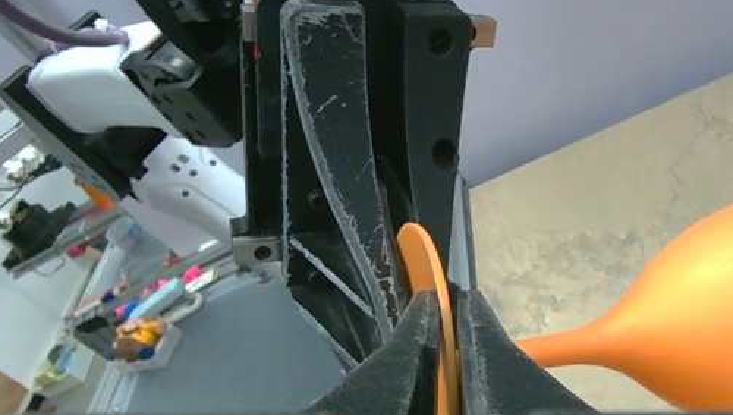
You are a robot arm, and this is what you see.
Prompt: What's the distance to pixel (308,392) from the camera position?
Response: About 69.5 cm from the camera.

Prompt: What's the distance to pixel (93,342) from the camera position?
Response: About 121.9 cm from the camera.

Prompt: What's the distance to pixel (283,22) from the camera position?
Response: About 17.9 cm from the camera.

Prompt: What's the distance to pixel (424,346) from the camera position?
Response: About 10.4 cm from the camera.

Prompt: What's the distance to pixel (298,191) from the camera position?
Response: About 20.7 cm from the camera.

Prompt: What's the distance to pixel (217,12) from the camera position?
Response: About 26.5 cm from the camera.

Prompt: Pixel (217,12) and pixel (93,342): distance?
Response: That's roughly 109.6 cm.

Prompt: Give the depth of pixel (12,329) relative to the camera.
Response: Estimated at 285.3 cm.

